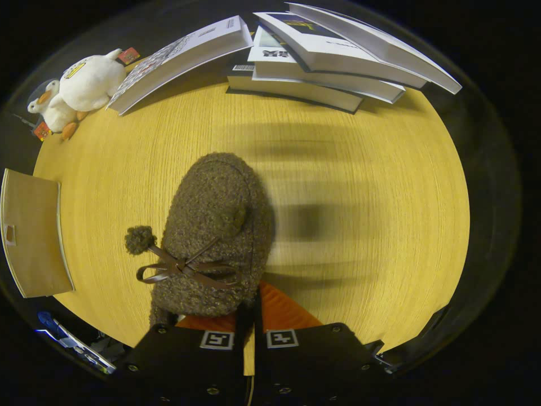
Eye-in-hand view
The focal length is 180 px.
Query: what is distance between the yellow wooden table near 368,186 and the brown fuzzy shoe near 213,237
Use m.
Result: 0.163 metres
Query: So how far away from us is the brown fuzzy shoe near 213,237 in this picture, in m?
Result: 0.106 metres
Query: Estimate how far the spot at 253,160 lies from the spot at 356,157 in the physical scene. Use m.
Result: 0.112 metres
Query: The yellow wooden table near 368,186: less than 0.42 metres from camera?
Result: yes
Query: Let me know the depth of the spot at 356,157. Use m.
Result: 0.182 metres
